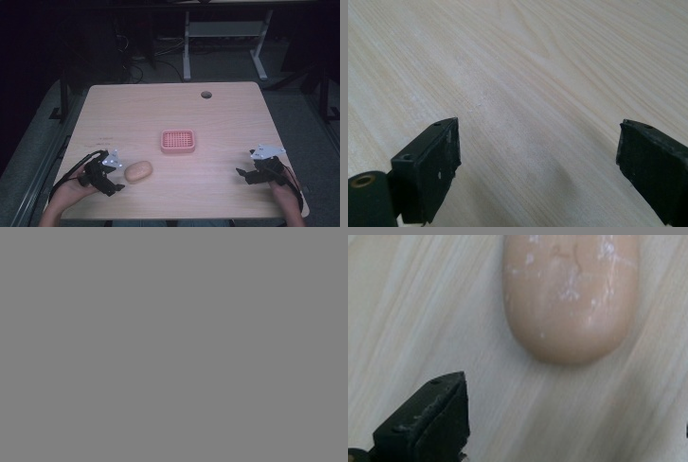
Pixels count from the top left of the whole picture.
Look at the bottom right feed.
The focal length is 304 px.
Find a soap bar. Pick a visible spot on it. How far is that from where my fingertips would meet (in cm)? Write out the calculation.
Where the fingertips would meet: pixel (579, 388), depth ≈ 11.2 cm
Soap bar: pixel (571, 276), depth ≈ 11.7 cm
Forward = object depth - fingertip depth = 11.7 - 11.2 = 0.5 cm
Right of the fingertips ≈ -0.3 cm
Down from the fingertips ≈ -4.3 cm
Total distance = √(forward² + right² + down²) = √(0.5² + (-0.3)² + (-4.3)²) = 4.3 cm
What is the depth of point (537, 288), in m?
0.12
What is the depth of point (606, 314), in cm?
11.6
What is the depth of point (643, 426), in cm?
13.4
